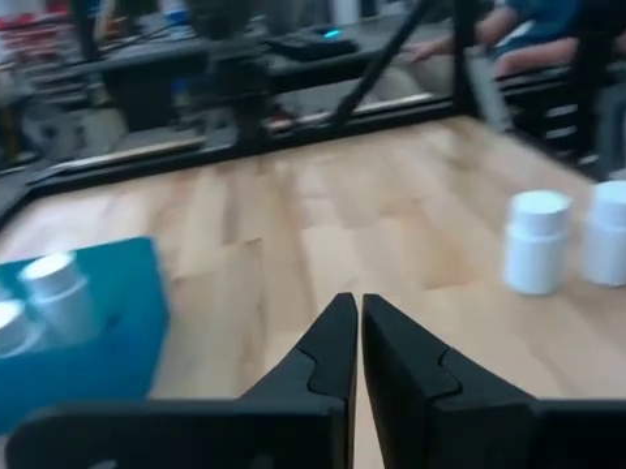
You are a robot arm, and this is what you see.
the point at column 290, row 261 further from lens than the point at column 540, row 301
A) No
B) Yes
B) Yes
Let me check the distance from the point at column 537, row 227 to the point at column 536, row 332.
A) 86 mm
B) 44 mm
A) 86 mm
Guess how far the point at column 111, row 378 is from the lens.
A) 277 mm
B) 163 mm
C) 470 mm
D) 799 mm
A) 277 mm
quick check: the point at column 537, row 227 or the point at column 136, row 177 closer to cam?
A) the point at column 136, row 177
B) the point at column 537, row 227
B) the point at column 537, row 227
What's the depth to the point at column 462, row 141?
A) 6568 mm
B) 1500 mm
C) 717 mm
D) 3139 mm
C) 717 mm
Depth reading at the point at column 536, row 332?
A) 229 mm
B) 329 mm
B) 329 mm
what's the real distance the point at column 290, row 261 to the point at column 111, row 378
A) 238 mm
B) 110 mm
A) 238 mm
